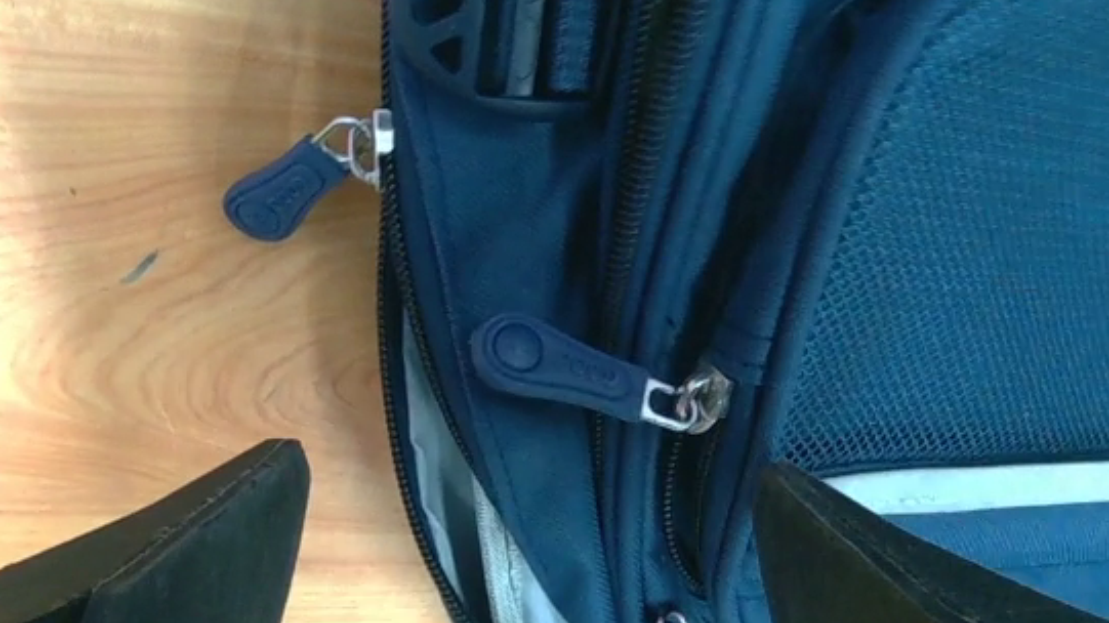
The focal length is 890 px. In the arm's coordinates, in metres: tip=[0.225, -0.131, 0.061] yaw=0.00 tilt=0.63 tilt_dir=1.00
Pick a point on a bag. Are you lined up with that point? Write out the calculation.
Bag: at (868, 154)
Where the gripper would land if lowered vertically: (503, 446)
Error right in the picture ~ 0.050 m
Error up in the picture ~ 0.053 m
Picture right, in the arm's axes = (cos(yaw), sin(yaw)) = (cos(0.00), sin(0.00)) = (1.000, 0.000)
Picture up, in the arm's axes = (-sin(yaw), cos(yaw)) = (0.000, 1.000)
Move = error right * picture right + error up * picture up = 0.050 * (1.000, 0.000) + 0.053 * (0.000, 1.000) = (0.050, 0.053) m
Goal = tip + move = (0.225, -0.131) + (0.050, 0.053) = (0.275, -0.078) m
Length of the move = sqrt(0.050**2 + 0.053**2) = 0.073 m
Lined up (within 0.02 m)? 0.073 >= 0.02, so no
